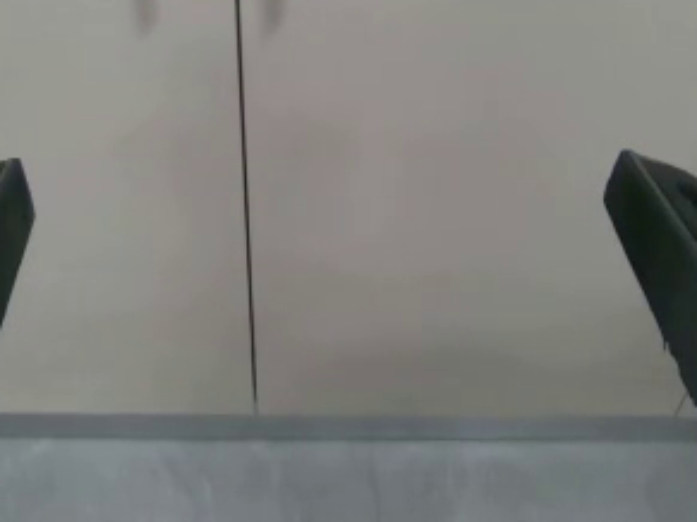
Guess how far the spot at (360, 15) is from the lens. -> The depth is 472 mm.
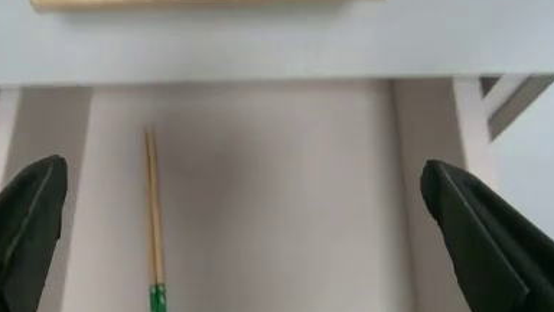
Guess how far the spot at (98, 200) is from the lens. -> The depth is 449 mm.
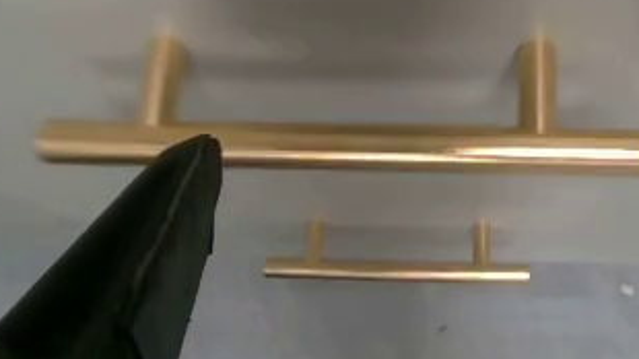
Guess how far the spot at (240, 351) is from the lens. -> The depth is 562 mm.
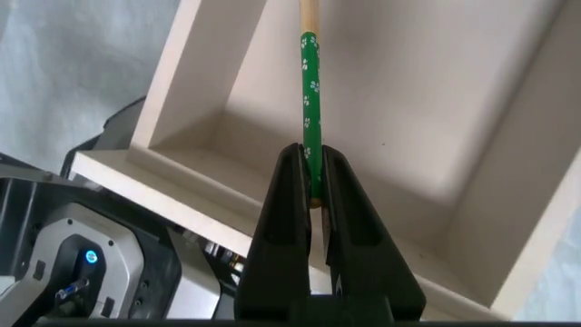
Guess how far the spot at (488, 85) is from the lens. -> The depth is 351 mm.
